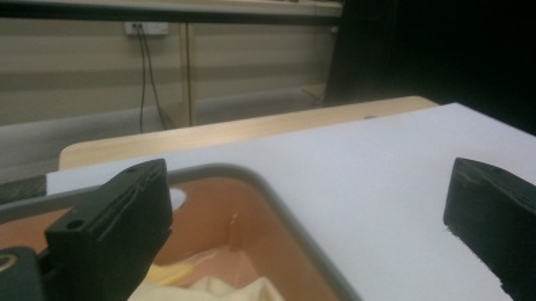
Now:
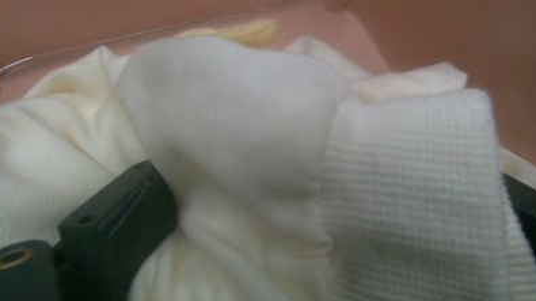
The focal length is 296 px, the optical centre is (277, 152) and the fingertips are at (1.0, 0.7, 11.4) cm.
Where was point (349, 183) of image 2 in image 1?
out of view
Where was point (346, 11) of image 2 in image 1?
[240, 251]
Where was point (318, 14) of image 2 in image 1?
[225, 253]
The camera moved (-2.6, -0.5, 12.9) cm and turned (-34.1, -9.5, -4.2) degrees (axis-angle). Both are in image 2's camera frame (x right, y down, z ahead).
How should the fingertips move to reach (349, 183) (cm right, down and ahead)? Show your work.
In image 1: out of view, so can't triangulate
Depth: about 5.5 cm
Right of the camera = (x - centre x) * depth / focal length = (349 - 277) * 5.5 / 296 = 1.3 cm
Down from the camera = (y - centre y) * depth / focal length = (183 - 152) * 5.5 / 296 = 0.6 cm
From the fingertips = (right, down, depth) - fingertips = (1.3, 0.6, 5.5) - (1.0, 0.7, 11.4) = (0.3, -0.1, -5.9) cm
Would the fingertips close on that exact spot? no
